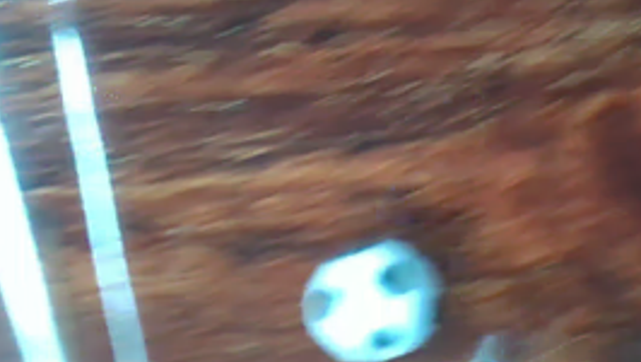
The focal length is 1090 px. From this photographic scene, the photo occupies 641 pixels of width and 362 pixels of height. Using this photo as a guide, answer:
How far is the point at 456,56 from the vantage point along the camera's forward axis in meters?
0.353

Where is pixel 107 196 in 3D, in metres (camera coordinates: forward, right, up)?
(0.367, -0.069, -0.005)

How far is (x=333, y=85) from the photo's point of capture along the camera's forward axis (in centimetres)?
35.8

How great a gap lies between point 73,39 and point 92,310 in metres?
0.088

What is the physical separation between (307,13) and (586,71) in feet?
0.309

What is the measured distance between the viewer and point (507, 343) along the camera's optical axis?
13.99 inches

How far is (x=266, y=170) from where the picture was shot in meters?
0.361

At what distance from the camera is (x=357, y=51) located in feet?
1.170

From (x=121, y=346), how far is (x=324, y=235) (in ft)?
0.243

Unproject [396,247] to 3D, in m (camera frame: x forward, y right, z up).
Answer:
(0.358, 0.025, -0.022)

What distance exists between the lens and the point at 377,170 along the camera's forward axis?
0.357 m

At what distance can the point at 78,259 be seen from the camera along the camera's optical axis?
0.369 meters

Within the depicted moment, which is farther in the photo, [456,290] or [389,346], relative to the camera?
[456,290]

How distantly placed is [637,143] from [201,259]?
5.80 inches

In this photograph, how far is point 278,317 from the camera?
1.191 feet

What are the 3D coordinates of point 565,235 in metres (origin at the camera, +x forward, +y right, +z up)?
(0.352, 0.080, -0.018)

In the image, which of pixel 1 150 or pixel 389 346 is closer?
pixel 389 346

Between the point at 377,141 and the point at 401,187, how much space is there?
1.7 centimetres

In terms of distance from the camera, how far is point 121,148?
366 millimetres
